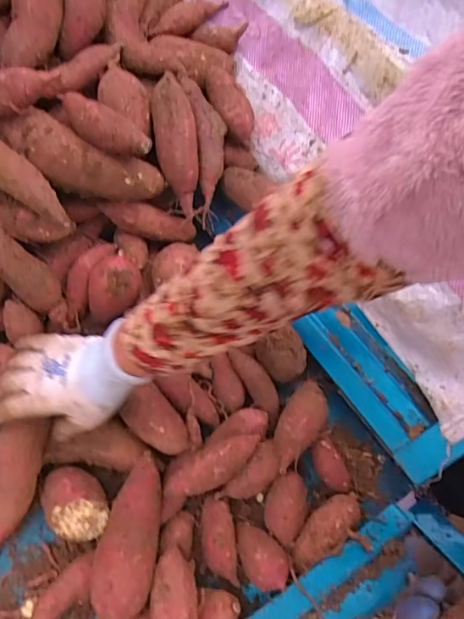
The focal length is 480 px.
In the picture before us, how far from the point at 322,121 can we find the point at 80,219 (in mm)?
328

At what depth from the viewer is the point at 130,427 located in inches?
20.30

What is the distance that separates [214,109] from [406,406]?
0.426 meters

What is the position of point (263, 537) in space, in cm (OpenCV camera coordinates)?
(3.2, 23.0, 47.4)

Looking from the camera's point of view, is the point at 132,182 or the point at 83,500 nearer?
the point at 83,500

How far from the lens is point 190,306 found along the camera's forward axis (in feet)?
1.211

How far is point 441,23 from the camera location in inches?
21.20

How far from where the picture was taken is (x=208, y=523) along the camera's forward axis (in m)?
0.477

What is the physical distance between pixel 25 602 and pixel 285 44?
70.9 cm

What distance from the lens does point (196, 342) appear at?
389 millimetres

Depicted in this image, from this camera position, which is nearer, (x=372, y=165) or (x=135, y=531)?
(x=372, y=165)

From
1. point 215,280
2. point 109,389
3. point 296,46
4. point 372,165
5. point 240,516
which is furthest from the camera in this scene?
point 296,46

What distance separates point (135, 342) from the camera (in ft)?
1.308

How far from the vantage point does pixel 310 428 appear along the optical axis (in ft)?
1.615

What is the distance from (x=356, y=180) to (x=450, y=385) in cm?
31.1

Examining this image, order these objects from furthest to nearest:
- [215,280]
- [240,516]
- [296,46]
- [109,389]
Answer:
[296,46] > [240,516] > [109,389] > [215,280]

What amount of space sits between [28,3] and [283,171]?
1.161 feet

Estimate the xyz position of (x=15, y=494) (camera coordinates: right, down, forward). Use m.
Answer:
(-0.212, 0.182, 0.460)

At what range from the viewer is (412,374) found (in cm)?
52.7

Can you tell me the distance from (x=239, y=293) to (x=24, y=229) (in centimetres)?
33.1

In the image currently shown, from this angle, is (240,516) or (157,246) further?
(157,246)

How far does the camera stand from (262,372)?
54.8 cm

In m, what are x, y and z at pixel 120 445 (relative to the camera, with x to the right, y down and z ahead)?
(-0.120, 0.147, 0.506)
